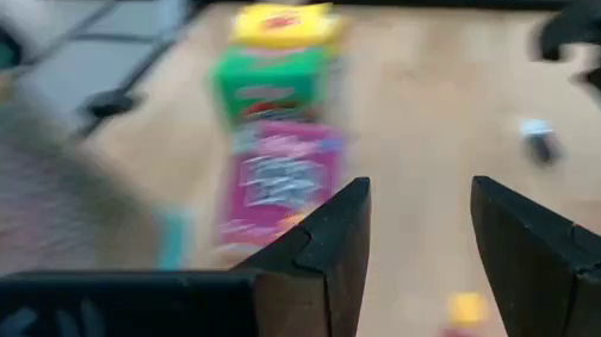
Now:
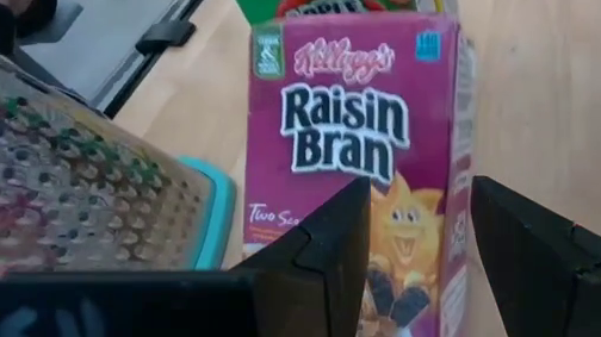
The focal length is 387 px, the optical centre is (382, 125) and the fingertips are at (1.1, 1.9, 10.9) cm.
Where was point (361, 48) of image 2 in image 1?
[298, 141]
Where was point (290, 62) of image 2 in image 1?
[256, 146]
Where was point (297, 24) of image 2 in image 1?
[262, 127]
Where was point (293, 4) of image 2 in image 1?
[253, 111]
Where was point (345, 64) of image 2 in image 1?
[288, 149]
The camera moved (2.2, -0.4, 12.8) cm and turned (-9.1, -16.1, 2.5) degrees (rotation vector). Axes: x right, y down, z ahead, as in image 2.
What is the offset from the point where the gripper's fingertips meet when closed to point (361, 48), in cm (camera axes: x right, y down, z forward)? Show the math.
In image 1: (298, 141)
Lens distortion: small
Corrected for the turn = (298, 141) rotated by (9.1, 16.1, -2.5) degrees = (408, 80)
Disparity in x = 408 - 361 = 47 px
Pixels from centre = 408 - 382 = 26 px
Depth = (focal length × move right - pixels from centre × move ahead) / disparity = (387 × 2.2 - 26 × 12.8) / 47 = (851.4 - 332.8) / 47 = 518.6 / 47 = 11.0 cm
Right of the camera = (x - centre x) × depth / focal length = (361 - 382) × 11.0 / 387 = -0.6 cm
Down from the camera = (y - centre y) × depth / focal length = (48 - 125) × 11.0 / 387 = -2.2 cm
Offset = (right, down, depth) - fingertips = (-0.6, -2.2, 11.0) - (1.1, 1.9, 10.9) = (-1.7, -4.1, 0.1) cm
Is that point where the fingertips would close? no
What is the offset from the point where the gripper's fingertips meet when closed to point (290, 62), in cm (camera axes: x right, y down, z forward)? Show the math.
In image 1: (256, 146)
Lens distortion: small
Corrected for the turn = (256, 146) rotated by (9.1, 16.1, -2.5) degrees = (369, 87)
Disparity in x = 369 - 290 = 79 px
Pixels from centre = 369 - 382 = -13 px
Depth = (focal length × move right - pixels from centre × move ahead) / disparity = (387 × 2.2 - (-13) × 12.8) / 79 = (851.4 - (-166.4)) / 79 = 1017.8 / 79 = 12.9 cm
Right of the camera = (x - centre x) × depth / focal length = (290 - 382) × 12.9 / 387 = -3.1 cm
Down from the camera = (y - centre y) × depth / focal length = (62 - 125) × 12.9 / 387 = -2.1 cm
Offset = (right, down, depth) - fingertips = (-3.1, -2.1, 12.9) - (1.1, 1.9, 10.9) = (-4.2, -4.0, 2.0) cm
Is that point where the fingertips would close? no
